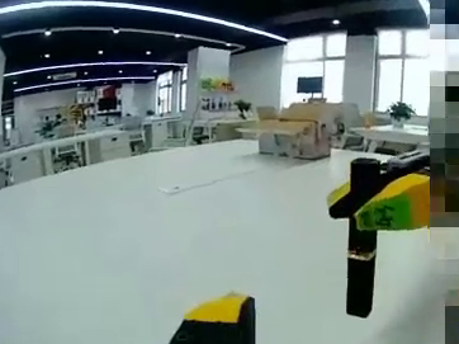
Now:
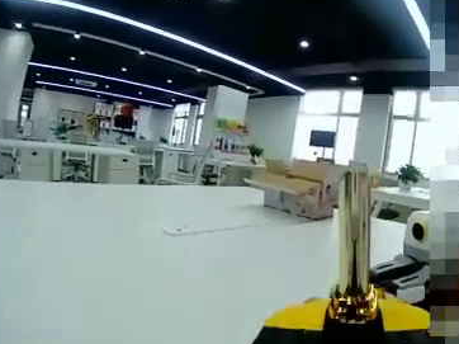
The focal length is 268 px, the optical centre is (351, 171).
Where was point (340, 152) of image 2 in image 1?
[329, 96]
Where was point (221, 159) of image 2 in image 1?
[210, 119]
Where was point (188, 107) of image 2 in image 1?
[170, 75]
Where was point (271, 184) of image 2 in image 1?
[266, 129]
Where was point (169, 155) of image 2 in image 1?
[158, 125]
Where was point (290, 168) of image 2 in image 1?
[281, 115]
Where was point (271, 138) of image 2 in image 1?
[258, 91]
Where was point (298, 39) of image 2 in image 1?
out of view
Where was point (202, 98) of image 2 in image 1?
[183, 63]
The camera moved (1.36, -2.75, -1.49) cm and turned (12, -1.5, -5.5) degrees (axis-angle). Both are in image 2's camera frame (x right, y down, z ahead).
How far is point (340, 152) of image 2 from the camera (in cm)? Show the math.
Same point in image 1: (329, 96)
Lens distortion: small
Without the rotation = (329, 96) rotated by (-12, 1.5, 5.5) degrees = (341, 153)
Shift in x = 341 - 340 = 1 px, too small to triangulate
Depth ≈ 564.8 cm
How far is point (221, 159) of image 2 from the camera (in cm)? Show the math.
Same point in image 1: (210, 119)
Lens distortion: too large to triangulate
Depth ≈ 426.9 cm
